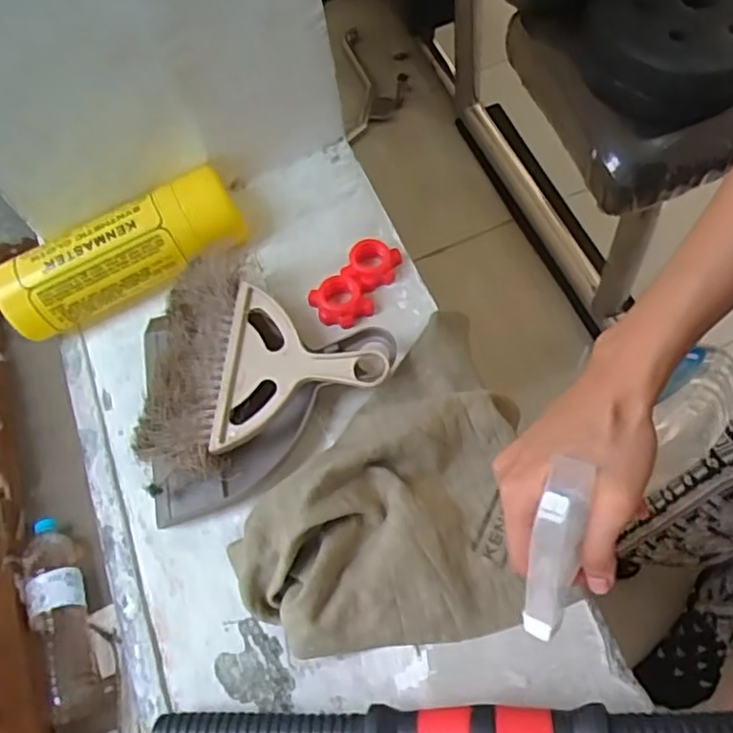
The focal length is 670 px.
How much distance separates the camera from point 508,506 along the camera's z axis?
1.124ft

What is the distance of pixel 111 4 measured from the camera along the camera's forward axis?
0.437 m

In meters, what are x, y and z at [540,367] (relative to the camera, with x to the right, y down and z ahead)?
(0.300, 0.001, 1.150)

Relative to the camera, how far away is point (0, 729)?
0.921 meters

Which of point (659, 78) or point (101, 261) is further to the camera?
point (659, 78)

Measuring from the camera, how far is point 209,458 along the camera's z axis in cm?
47.4

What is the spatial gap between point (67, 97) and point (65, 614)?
32.84 inches

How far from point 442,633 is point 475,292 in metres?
0.848

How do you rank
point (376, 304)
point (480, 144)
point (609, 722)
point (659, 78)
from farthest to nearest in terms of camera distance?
point (480, 144) → point (659, 78) → point (376, 304) → point (609, 722)

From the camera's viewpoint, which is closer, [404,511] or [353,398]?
[404,511]

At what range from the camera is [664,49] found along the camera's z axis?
60.4 centimetres

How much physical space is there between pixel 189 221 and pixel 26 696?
814 millimetres

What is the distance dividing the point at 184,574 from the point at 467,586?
0.630 ft

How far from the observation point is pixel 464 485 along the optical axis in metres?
0.468

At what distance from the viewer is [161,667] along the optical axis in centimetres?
44.4

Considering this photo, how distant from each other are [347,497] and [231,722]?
0.475 feet

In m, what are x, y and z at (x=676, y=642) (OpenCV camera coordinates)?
(0.417, 0.371, 0.897)

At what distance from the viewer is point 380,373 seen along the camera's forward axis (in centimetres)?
48.5

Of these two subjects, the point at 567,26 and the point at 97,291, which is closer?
the point at 97,291

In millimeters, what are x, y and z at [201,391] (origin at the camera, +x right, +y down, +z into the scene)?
(-117, 17, 484)

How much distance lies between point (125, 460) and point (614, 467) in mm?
354

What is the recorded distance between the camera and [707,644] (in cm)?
87.8

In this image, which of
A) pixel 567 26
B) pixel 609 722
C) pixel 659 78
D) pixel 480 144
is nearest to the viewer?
pixel 609 722
